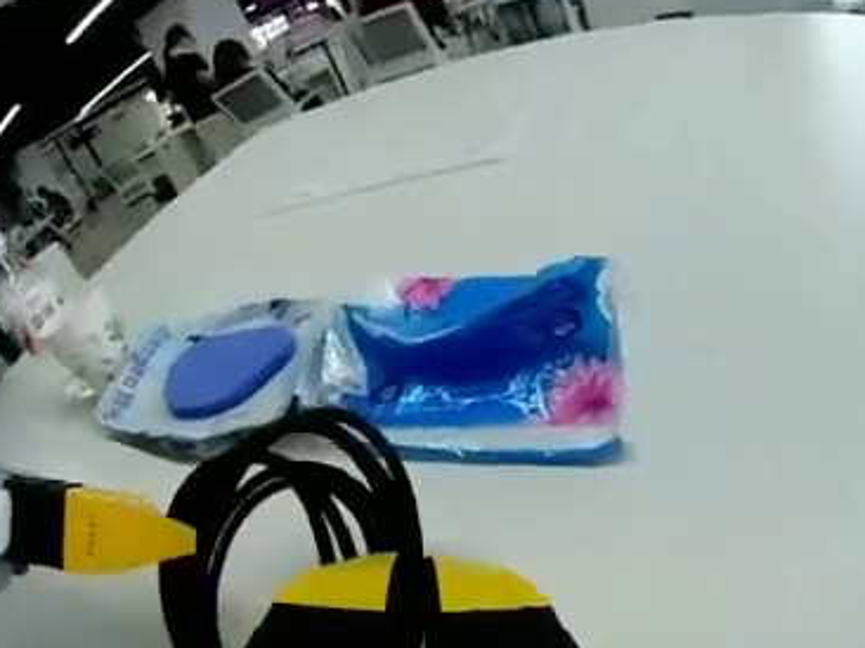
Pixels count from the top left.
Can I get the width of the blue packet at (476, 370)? 5.2in
